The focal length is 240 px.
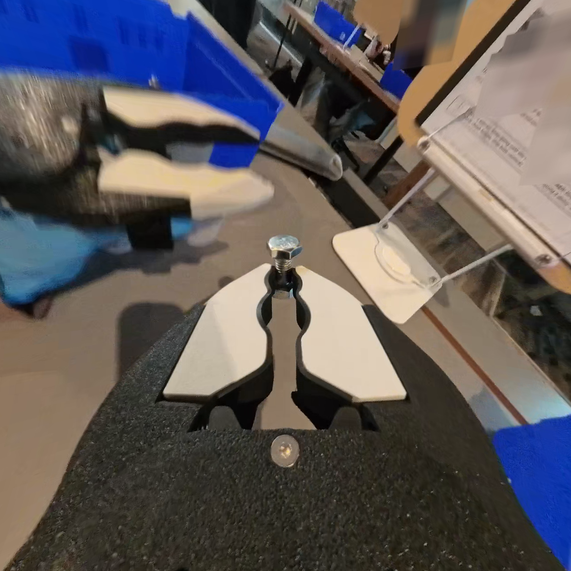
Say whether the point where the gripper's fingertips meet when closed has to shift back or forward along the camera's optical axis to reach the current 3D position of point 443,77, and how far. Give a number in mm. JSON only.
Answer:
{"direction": "forward", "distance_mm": 146}

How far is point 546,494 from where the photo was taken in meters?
0.188

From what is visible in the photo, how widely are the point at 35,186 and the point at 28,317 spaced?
0.117 m

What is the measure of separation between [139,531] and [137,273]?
0.218 m

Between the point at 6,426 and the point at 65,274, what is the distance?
9.3 cm

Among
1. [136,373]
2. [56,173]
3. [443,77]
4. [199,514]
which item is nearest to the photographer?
[199,514]

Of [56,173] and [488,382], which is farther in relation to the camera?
[488,382]

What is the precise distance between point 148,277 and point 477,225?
3947mm

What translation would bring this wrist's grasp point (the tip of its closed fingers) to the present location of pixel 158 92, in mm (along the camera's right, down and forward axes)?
(-79, -111, 7)

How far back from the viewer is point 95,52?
0.306 m

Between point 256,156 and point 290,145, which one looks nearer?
point 256,156

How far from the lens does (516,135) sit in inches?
10.38

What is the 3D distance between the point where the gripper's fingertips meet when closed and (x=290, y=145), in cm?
40.4

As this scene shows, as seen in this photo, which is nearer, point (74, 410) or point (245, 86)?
point (74, 410)

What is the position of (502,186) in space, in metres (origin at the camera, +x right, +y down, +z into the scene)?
(0.255, -0.116, 0.282)

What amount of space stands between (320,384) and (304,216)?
0.347 meters

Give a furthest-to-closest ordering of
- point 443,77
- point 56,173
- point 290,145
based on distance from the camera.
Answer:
1. point 290,145
2. point 443,77
3. point 56,173

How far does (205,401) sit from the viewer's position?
2.43 inches

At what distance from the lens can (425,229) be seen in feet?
8.580

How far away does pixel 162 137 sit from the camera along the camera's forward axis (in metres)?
0.148

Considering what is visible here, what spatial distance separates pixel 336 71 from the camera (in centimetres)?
150.9

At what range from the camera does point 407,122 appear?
0.325 m

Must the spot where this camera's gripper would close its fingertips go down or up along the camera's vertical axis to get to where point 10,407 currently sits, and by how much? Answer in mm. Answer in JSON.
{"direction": "down", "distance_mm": 83}

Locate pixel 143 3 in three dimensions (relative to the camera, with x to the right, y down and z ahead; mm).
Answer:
(-181, -360, 306)

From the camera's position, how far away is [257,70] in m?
0.632

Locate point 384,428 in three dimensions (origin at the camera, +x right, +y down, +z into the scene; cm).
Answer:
(2.3, 3.3, 5.6)

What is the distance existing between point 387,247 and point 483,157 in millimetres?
175
